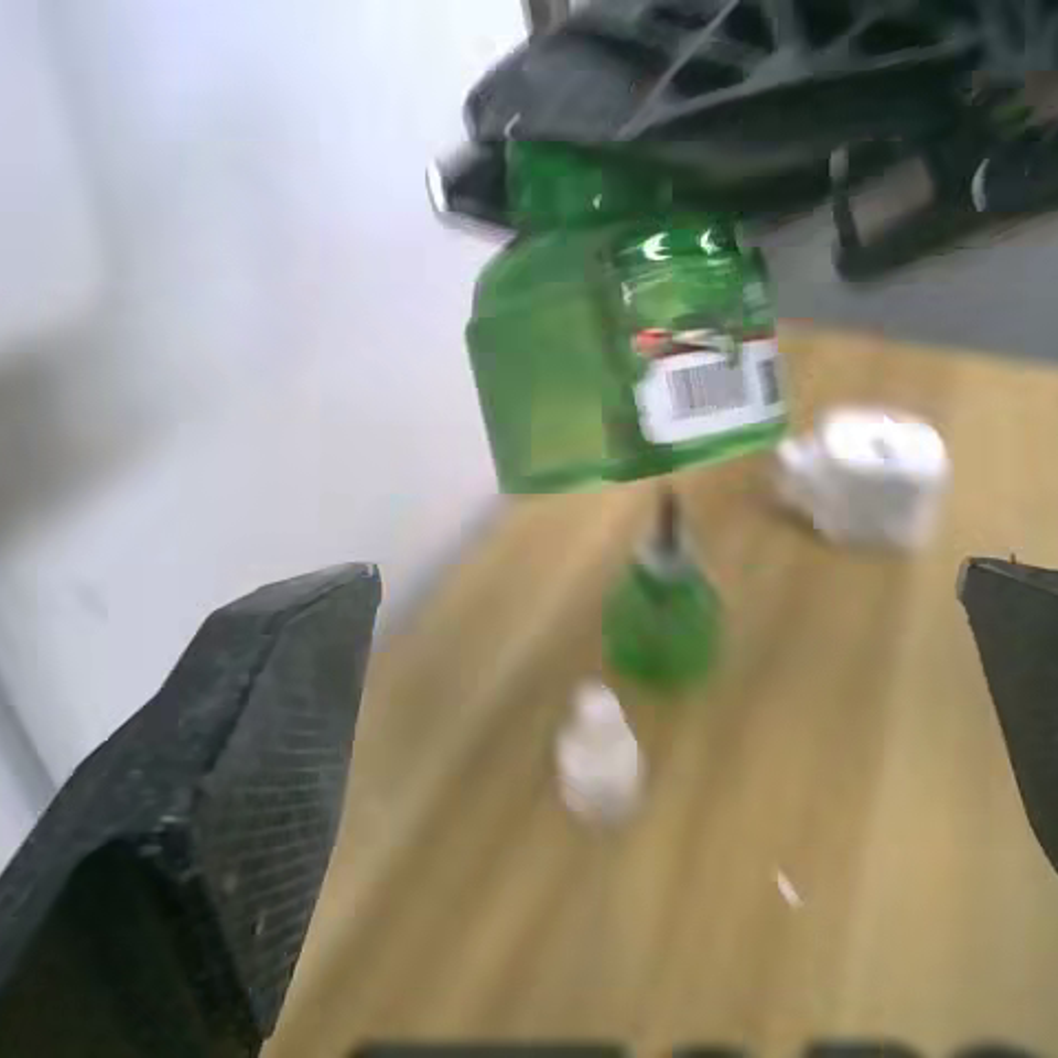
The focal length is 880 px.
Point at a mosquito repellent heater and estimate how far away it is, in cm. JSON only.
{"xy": [865, 472], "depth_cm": 37.7}
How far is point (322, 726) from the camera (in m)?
0.078
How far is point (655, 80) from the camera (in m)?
0.104
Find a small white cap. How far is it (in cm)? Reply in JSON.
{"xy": [598, 757], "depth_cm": 28.6}
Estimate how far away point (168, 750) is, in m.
0.063
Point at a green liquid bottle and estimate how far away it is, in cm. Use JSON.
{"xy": [624, 364], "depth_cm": 10.2}
